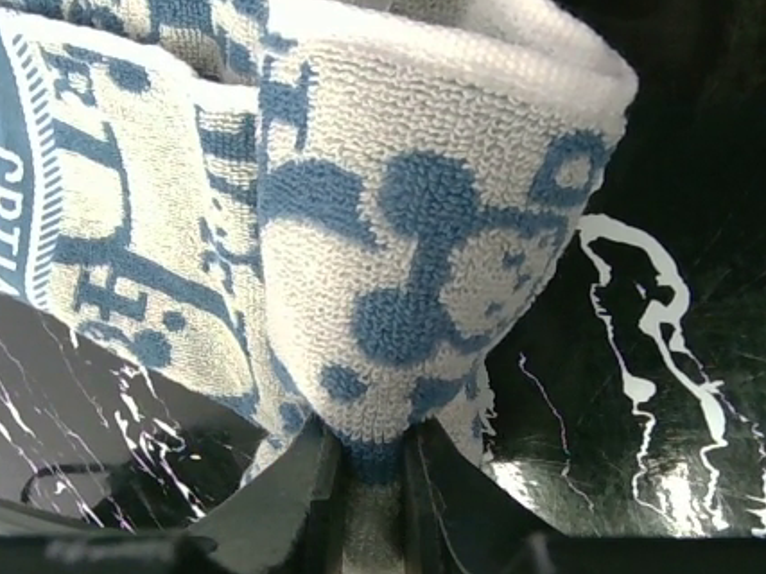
Q: distance from camera to the patterned cloth near (368,203)?
A: Estimated at 4.0 inches.
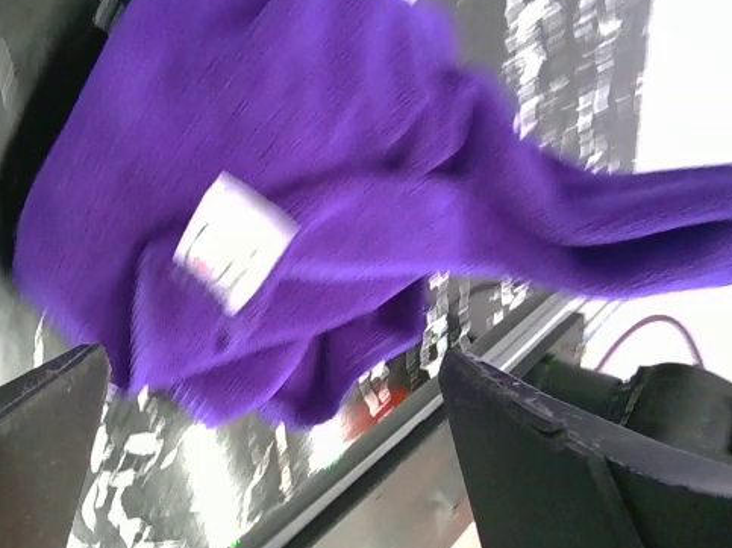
Q: distance from camera to the purple cloth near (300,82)?
A: Estimated at 7.3 inches.
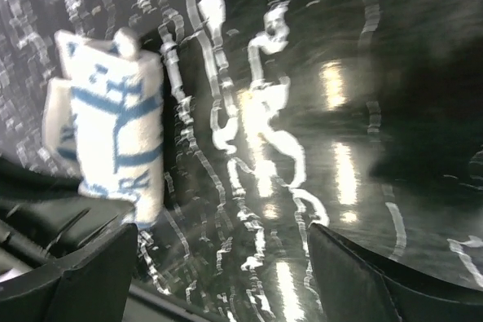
Q: distance from camera to the towel near (111,127)?
A: Estimated at 8.6 inches.
